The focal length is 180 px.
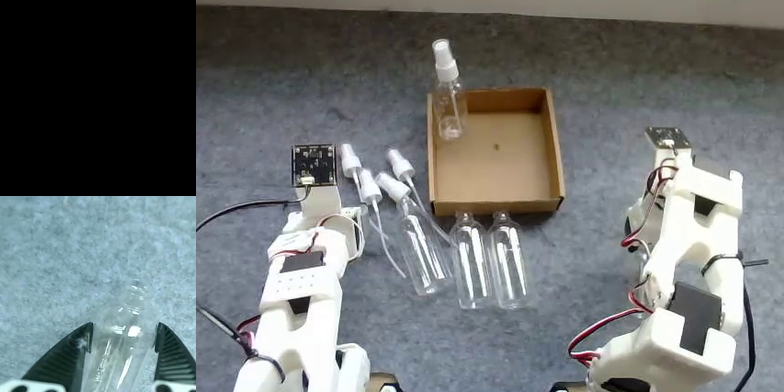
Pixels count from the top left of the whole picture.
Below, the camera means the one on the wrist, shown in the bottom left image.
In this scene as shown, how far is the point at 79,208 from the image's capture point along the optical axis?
0.361 ft

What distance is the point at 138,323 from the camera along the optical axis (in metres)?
0.132

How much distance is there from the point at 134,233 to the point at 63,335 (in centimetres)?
9.7

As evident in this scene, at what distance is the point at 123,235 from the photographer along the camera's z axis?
0.371 feet

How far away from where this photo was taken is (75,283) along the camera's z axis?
13.1 centimetres

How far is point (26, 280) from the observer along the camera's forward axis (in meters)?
0.135

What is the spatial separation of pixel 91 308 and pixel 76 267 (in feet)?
0.110

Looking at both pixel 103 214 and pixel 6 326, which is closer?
pixel 103 214

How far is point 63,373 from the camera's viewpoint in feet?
0.282

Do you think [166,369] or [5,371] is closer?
[166,369]

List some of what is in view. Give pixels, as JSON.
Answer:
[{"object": "clear uncapped plastic bottle", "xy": [117, 363]}]

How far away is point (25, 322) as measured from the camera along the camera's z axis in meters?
0.152

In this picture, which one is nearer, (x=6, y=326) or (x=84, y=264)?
(x=84, y=264)

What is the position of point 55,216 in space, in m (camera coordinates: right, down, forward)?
(-0.025, -0.047, 0.114)

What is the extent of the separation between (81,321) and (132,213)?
86 mm

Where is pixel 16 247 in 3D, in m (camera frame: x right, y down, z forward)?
(-0.053, -0.030, 0.126)

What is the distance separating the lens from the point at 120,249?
0.384 feet
